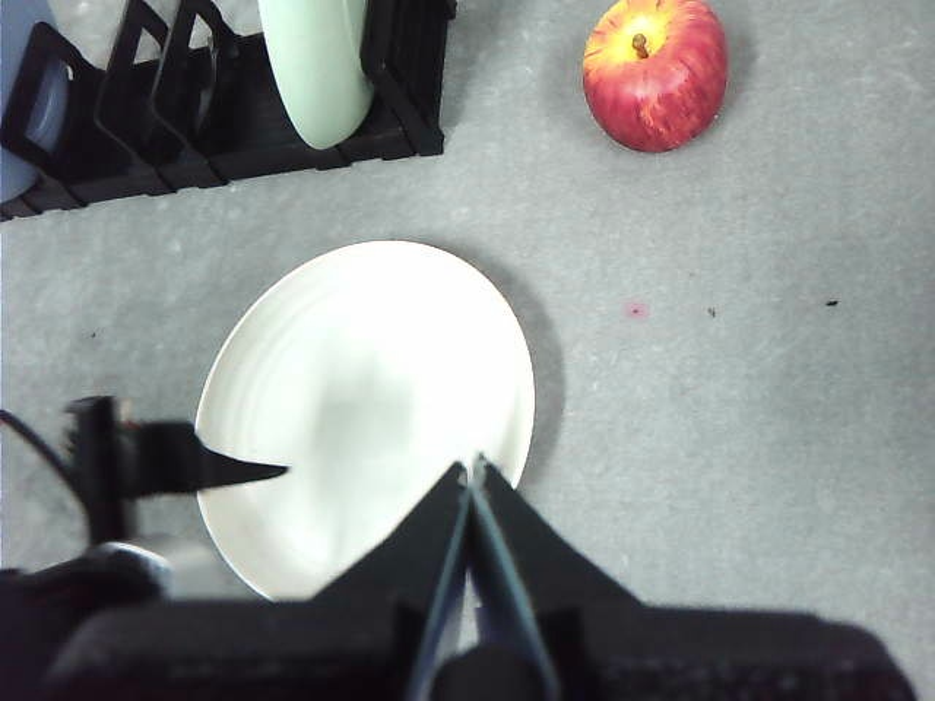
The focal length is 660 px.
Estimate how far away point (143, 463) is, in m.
0.273
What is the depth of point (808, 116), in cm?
34.4
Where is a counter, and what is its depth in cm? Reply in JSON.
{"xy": [731, 440], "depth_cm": 30.8}
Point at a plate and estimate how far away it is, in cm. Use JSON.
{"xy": [367, 396], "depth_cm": 38.0}
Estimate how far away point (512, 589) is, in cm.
8.6
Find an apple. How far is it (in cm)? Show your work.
Position in the image: (656, 70)
Endpoints: (583, 76), (726, 76)
Apparent size = 726 − 583 = 143 px
True size ≈ 6.9 cm
Depth = focal length × true size / apparent size = 660 × 6.9 / 143 = 31.8 cm
